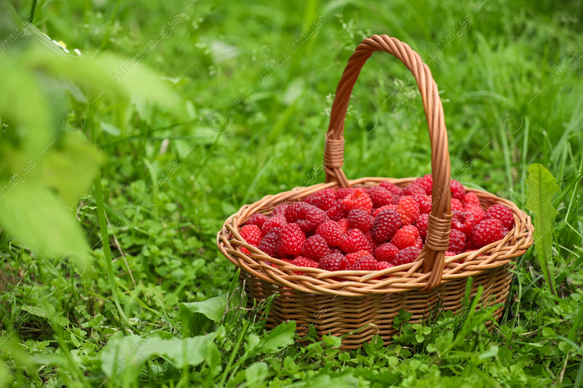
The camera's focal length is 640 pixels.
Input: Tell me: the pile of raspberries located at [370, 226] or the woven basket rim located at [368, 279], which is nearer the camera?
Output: the woven basket rim
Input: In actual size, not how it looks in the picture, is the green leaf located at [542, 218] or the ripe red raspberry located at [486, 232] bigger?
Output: the green leaf
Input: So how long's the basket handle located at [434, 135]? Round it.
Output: 16 cm
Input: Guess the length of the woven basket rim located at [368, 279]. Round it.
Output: 20 cm
